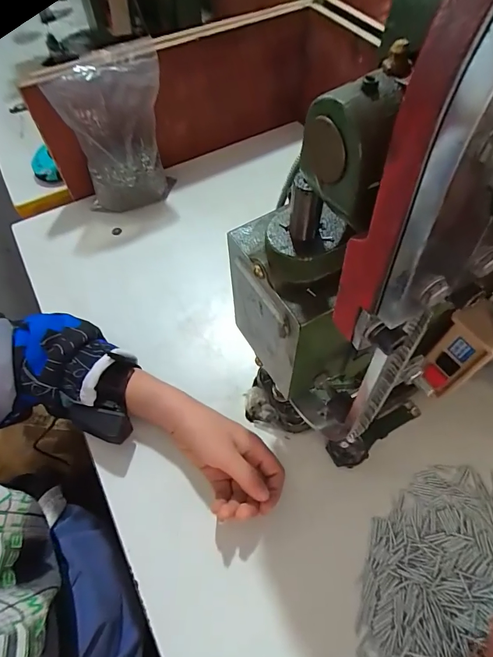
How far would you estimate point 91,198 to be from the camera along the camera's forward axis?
0.664 metres

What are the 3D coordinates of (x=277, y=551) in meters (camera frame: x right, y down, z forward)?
(0.033, 0.242, 0.407)

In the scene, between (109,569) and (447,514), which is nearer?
(447,514)

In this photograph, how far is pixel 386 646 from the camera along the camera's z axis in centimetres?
34.3

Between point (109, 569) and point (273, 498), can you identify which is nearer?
point (273, 498)

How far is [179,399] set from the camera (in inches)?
16.19

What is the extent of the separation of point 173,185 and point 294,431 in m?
0.501

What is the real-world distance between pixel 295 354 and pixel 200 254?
410mm

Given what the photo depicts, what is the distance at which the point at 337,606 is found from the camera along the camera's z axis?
1.209 ft

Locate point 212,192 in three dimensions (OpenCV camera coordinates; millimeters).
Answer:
(-60, -244, 673)

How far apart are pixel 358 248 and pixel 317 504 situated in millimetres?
357

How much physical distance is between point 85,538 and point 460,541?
0.435m

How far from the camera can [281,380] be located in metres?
0.300

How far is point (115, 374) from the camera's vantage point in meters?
0.432

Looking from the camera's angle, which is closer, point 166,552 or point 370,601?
point 370,601

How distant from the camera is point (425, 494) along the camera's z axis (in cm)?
41.1

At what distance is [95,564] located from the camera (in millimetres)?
455

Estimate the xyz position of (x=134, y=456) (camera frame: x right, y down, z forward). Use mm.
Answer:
(-131, 150, 441)

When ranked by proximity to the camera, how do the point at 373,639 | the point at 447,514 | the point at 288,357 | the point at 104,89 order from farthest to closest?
the point at 104,89
the point at 447,514
the point at 373,639
the point at 288,357

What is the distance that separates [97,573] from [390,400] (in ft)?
1.336

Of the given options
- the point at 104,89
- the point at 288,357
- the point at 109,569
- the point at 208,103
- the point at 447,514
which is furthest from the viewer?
the point at 208,103

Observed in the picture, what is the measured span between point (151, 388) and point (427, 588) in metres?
0.342

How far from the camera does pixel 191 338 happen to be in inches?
20.17
